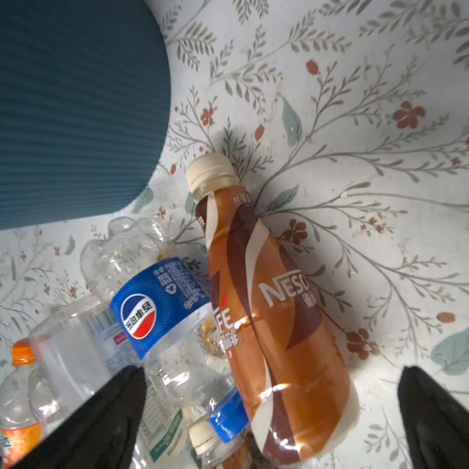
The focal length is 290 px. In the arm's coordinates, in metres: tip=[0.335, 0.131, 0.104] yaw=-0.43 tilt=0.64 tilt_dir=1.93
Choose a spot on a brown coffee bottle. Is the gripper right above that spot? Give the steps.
Brown coffee bottle: at (297, 388)
Where the gripper would land: (328, 314)
Error right in the picture: about -0.005 m
Error up in the picture: about -0.024 m
Picture right, in the arm's axes = (cos(yaw), sin(yaw)) = (cos(-0.43), sin(-0.43)) = (0.909, -0.417)
Picture up, in the arm's axes = (-sin(yaw), cos(yaw)) = (0.417, 0.909)
Move = error right * picture right + error up * picture up = -0.005 * (0.909, -0.417) + (-0.024) * (0.417, 0.909) = (-0.015, -0.020) m
Target = tip + move = (0.335, 0.131) + (-0.015, -0.020) = (0.320, 0.111) m
Length of the move = sqrt((-0.015)^2 + (-0.020)^2) = 0.025 m
Lined up (within 0.02 m)? 0.025 >= 0.02, so no
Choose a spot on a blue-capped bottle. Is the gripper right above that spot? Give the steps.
Blue-capped bottle: at (161, 307)
Where the gripper would land: (328, 314)
Error right in the picture: about -0.102 m
Error up in the picture: about -0.005 m (measured parallel to the ground, though from here the point appears above the landing spot)
Picture right, in the arm's axes = (cos(yaw), sin(yaw)) = (cos(-0.43), sin(-0.43)) = (0.909, -0.417)
Picture up, in the arm's axes = (-sin(yaw), cos(yaw)) = (0.417, 0.909)
Move = error right * picture right + error up * picture up = -0.102 * (0.909, -0.417) + (-0.005) * (0.417, 0.909) = (-0.095, 0.038) m
Target = tip + move = (0.335, 0.131) + (-0.095, 0.038) = (0.240, 0.169) m
Length of the move = sqrt((-0.095)^2 + 0.038^2) = 0.102 m
Lined up (within 0.02 m)? 0.102 >= 0.02, so no
